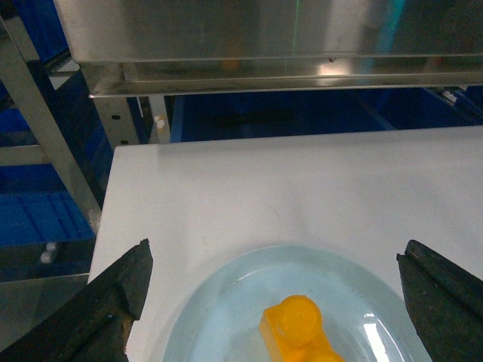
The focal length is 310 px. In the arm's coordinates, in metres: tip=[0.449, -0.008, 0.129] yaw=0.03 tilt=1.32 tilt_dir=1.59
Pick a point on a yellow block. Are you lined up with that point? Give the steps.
Yellow block: pixel (301, 332)
Spot straight below the gripper: below the picture
Gap right in the picture ≈ 0.021 m
Gap up in the picture ≈ 0.006 m
Picture right, in the arm's axes = (cos(yaw), sin(yaw)) = (cos(0.03), sin(0.03)) = (1.000, 0.030)
Picture up, in the arm's axes = (-sin(yaw), cos(yaw)) = (-0.030, 1.000)
Move = gap right · picture right + gap up · picture up = 0.021 · (1.000, 0.030) + 0.006 · (-0.030, 1.000) = (0.021, 0.007) m
Goal = tip + move = (0.449, -0.008) + (0.021, 0.007) = (0.470, -0.001) m
Length of the move = √(0.021² + 0.007²) = 0.022 m
Lined up (within 0.02 m)? 0.022 ≥ 0.02, so no
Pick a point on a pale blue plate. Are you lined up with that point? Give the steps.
Pale blue plate: pixel (219, 302)
Spot straight below the gripper: below the picture
Gap right in the picture ≈ -0.027 m
Gap up in the picture ≈ 0.046 m
Picture right, in the arm's axes = (cos(yaw), sin(yaw)) = (cos(0.03), sin(0.03)) = (1.000, 0.030)
Picture up, in the arm's axes = (-sin(yaw), cos(yaw)) = (-0.030, 1.000)
Move = gap right · picture right + gap up · picture up = -0.027 · (1.000, 0.030) + 0.046 · (-0.030, 1.000) = (-0.028, 0.045) m
Goal = tip + move = (0.449, -0.008) + (-0.028, 0.045) = (0.421, 0.037) m
Length of the move = √((-0.028)² + 0.045²) = 0.053 m
Lined up (within 0.02 m)? 0.053 ≥ 0.02, so no
